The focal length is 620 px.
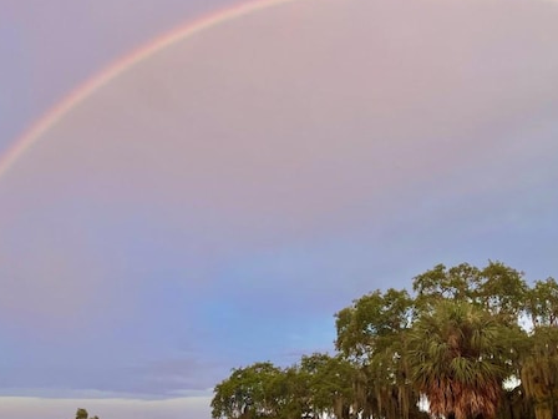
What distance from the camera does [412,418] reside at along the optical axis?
24368 millimetres

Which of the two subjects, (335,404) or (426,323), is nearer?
(426,323)

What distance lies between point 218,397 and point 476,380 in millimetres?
14435

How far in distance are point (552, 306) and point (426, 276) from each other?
5363 mm

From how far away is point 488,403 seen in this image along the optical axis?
18.7 metres

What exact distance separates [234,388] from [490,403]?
13131 mm

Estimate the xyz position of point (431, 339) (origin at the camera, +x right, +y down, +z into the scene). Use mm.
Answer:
(4884, 4167, 19589)

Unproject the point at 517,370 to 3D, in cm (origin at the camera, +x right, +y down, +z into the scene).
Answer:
(834, 565, 2136)

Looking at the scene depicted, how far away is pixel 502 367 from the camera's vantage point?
68.1 ft

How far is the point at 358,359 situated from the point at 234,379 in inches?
242

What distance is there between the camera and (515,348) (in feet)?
68.4

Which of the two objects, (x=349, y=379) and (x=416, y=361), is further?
(x=349, y=379)

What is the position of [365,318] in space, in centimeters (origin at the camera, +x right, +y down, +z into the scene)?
(384, 484, 2721)

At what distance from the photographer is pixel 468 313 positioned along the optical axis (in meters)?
20.0

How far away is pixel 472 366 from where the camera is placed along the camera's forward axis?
1855 cm

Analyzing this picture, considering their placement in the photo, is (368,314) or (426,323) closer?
(426,323)

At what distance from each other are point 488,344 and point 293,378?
33.0 feet

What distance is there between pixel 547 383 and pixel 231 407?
1425cm

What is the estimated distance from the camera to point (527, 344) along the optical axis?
21.1 metres

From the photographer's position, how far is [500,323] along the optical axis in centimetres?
2303

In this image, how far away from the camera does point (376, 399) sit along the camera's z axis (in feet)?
77.6
